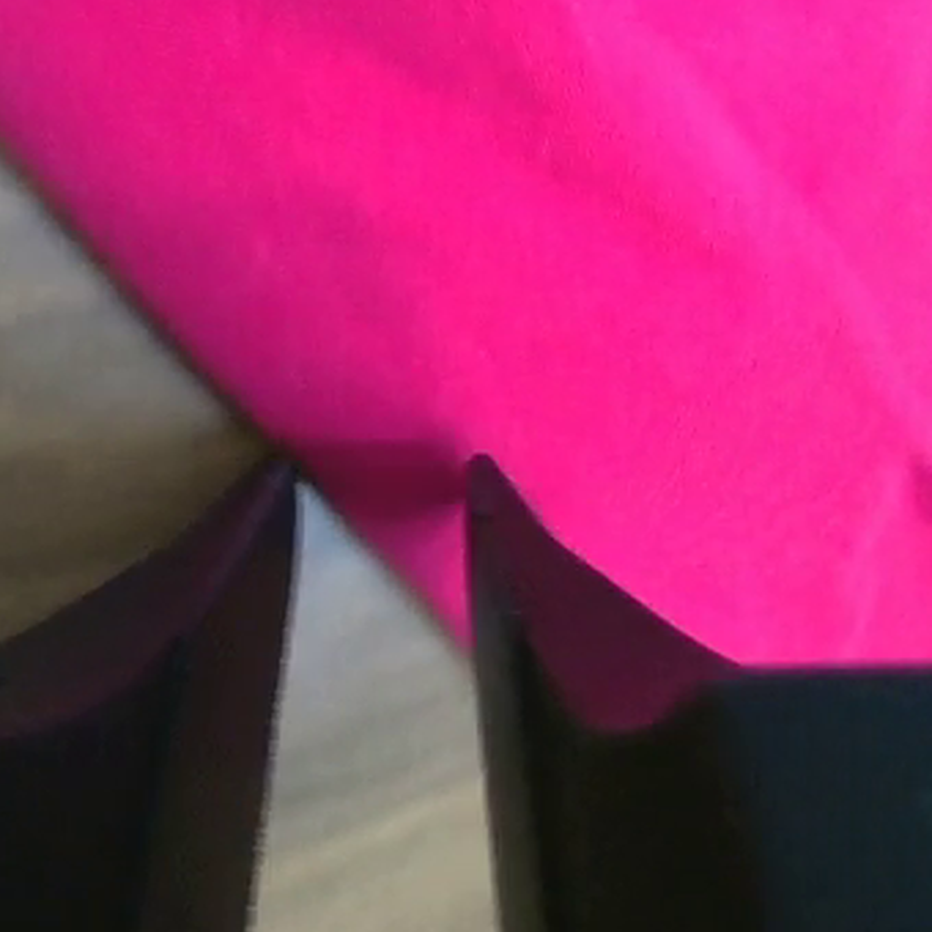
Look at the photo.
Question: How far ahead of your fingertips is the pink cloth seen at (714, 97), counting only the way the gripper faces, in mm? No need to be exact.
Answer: 65 mm.

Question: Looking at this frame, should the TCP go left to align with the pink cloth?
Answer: No.

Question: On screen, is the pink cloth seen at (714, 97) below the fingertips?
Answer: No.

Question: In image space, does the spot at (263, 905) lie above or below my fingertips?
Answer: Below.

